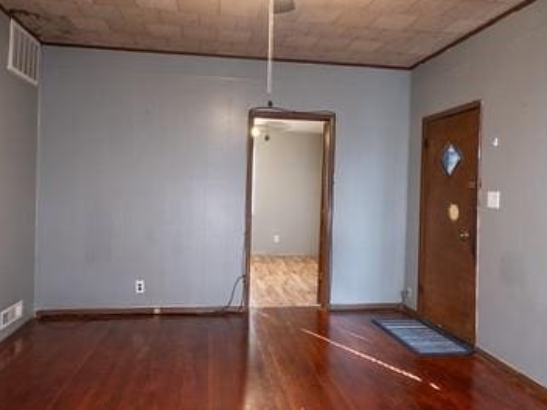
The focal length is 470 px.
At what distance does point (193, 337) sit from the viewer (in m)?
3.92

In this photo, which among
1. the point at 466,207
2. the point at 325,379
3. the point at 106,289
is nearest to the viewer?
the point at 325,379

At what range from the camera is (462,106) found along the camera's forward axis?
390 cm

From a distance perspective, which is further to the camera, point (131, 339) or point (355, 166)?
point (355, 166)

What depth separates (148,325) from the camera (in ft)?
13.9

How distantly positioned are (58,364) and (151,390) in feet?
2.80

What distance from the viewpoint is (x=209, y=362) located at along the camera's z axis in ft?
11.0

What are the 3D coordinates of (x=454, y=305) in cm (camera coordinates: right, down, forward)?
(155, 85, 400)

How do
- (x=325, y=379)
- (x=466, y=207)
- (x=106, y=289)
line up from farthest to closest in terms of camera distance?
(x=106, y=289)
(x=466, y=207)
(x=325, y=379)

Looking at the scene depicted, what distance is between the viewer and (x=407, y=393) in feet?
9.63

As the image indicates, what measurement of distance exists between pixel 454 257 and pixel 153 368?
259 cm

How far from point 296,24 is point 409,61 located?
1.53 m

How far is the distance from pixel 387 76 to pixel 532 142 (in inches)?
82.6

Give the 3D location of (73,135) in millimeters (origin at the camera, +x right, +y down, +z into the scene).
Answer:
(-1891, -659, 4410)

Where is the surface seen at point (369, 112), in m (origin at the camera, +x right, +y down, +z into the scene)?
(1.01, -0.97, 4.85)

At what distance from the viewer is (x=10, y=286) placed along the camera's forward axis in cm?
387

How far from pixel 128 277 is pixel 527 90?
3.74 meters

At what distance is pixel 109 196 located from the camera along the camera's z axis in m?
4.49

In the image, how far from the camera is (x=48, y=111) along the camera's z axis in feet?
14.3

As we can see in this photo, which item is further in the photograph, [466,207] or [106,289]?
[106,289]

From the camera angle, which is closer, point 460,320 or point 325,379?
point 325,379

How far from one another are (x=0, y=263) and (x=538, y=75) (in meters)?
4.12

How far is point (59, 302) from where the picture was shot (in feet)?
14.7
